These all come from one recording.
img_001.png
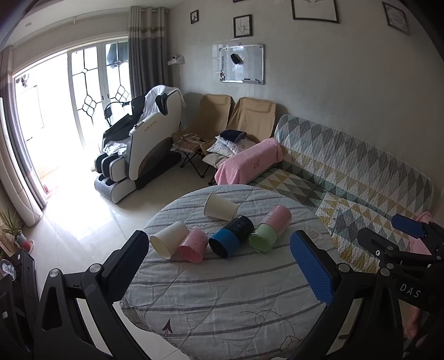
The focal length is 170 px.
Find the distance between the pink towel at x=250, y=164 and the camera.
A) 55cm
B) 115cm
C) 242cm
B
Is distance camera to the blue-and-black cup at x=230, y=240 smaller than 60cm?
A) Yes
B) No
A
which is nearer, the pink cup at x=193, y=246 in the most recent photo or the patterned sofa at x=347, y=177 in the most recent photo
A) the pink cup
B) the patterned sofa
A
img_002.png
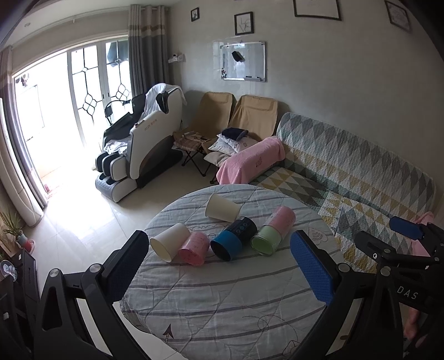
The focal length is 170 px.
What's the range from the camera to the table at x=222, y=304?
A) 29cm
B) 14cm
A
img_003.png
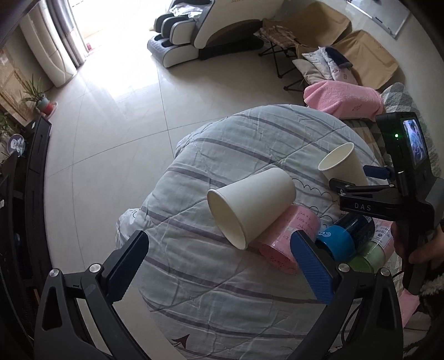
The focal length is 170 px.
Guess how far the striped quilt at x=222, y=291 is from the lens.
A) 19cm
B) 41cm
A
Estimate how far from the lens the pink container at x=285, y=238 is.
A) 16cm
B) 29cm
A
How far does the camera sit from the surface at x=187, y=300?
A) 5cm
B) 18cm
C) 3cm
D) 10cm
B
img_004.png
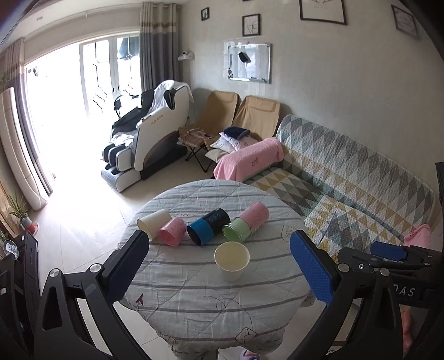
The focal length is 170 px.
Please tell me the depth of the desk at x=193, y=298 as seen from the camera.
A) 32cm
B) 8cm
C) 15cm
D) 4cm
A
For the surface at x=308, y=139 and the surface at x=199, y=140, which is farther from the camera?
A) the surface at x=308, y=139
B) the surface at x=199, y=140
B
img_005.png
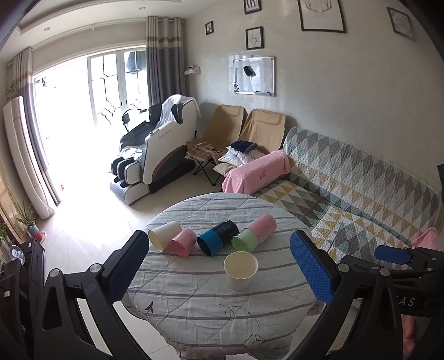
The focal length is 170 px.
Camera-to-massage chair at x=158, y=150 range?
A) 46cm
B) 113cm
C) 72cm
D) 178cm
D
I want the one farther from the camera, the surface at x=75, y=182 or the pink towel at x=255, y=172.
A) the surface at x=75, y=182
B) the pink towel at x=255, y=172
A
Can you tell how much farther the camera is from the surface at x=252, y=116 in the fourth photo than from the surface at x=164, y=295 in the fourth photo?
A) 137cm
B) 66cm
A
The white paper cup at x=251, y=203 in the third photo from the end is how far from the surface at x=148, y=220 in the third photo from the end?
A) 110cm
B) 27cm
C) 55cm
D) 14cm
D
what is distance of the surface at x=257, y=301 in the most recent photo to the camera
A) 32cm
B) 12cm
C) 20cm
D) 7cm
A
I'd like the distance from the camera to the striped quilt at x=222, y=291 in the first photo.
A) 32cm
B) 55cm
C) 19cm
A
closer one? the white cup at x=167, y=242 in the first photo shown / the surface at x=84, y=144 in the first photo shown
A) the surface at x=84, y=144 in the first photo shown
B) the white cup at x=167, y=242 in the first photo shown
B
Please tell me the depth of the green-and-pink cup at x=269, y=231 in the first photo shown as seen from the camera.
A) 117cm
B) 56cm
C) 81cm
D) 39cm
D
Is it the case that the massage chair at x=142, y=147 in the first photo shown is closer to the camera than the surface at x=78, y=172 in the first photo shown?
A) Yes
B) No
A
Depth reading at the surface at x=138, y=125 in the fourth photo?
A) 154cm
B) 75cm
A
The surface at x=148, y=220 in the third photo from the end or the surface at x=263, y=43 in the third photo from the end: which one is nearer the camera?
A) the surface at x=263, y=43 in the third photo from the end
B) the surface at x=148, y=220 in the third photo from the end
B
